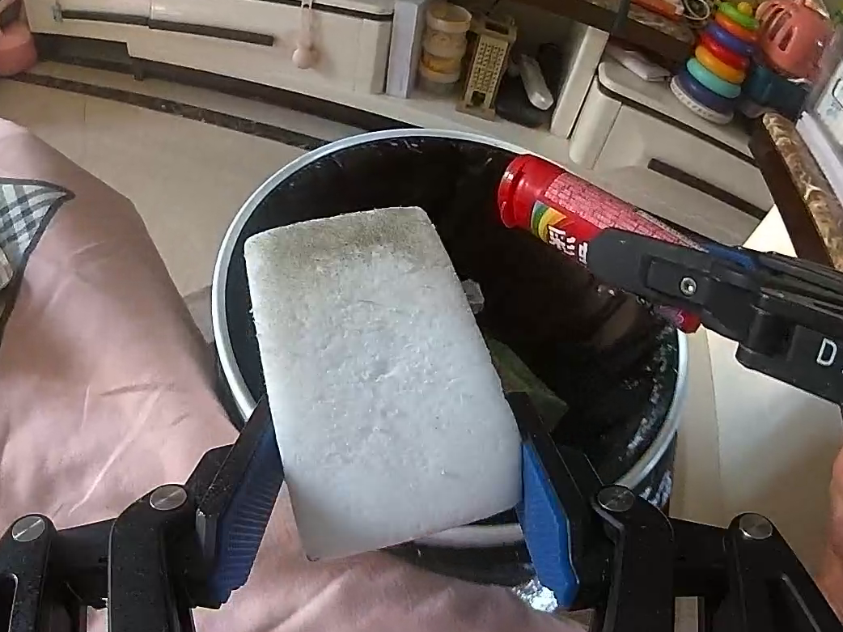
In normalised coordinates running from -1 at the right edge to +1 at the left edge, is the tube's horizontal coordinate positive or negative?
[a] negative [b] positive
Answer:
a
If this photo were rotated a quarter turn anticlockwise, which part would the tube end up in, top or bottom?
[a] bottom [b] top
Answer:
b
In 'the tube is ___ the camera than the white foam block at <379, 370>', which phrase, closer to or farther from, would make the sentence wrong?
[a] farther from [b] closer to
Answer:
b
